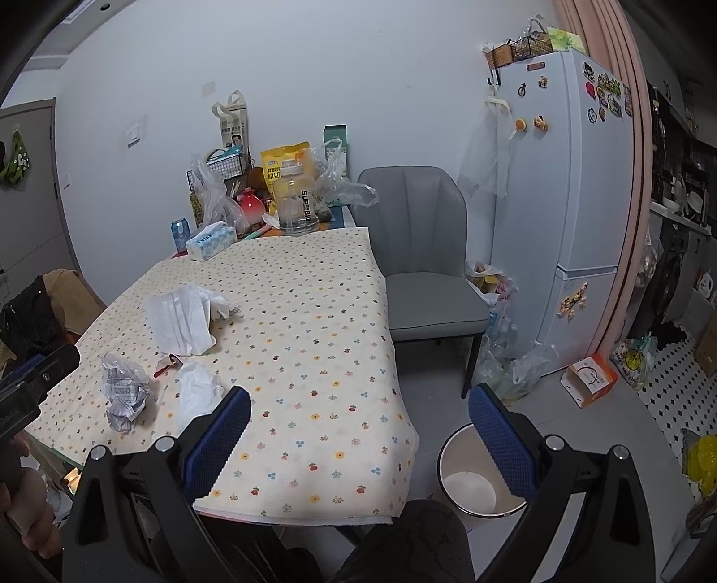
Now find how far the bin located at column 453, row 453 is from pixel column 272, row 93. Roughly is fine.

57 inches

Depth of the bin located at column 453, row 453 from the viewer? Roughly is fine.

22 inches

Checking: how far is pixel column 438, row 112 from my camera right now? Roughly is fine.

38 inches

what is distance of pixel column 216, row 335 to the camera
Roughly is fine.

15 inches

Let me check the distance from pixel column 486, row 165 to pixel column 451, row 516. Roughly is fine.

52 inches

Ranking pixel column 486, row 165 and pixel column 272, row 93 by distance from the camera, which comes out farther?

pixel column 486, row 165

which one is more distant pixel column 451, row 516 or pixel column 146, row 184

pixel column 146, row 184

